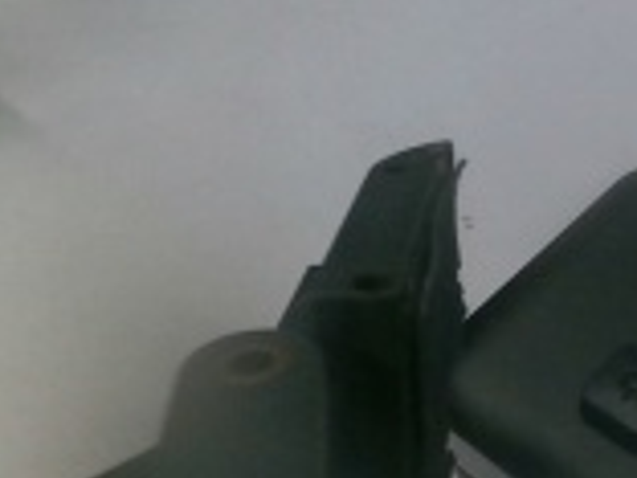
The distance from the point at (x=132, y=402) to the cube at (x=630, y=386) is 14.1 cm.
The distance from the point at (x=634, y=140) to the point at (x=512, y=189) is 3.7 cm.
The distance from the point at (x=2, y=300) to the point at (x=300, y=79) is 10.9 cm.
The distance from the point at (x=189, y=96) to the point at (x=26, y=214) is 6.3 cm.
In this photo, of the point at (x=189, y=96) and the cube at (x=630, y=386), the more distant one is the point at (x=189, y=96).
Relative to the camera, the point at (x=132, y=402) sits at a depth of 22.4 cm.
The z-distance from the camera to the point at (x=512, y=189) is 23.1 cm.
From where the picture was taken, the point at (x=300, y=79) is about 30.3 cm away.
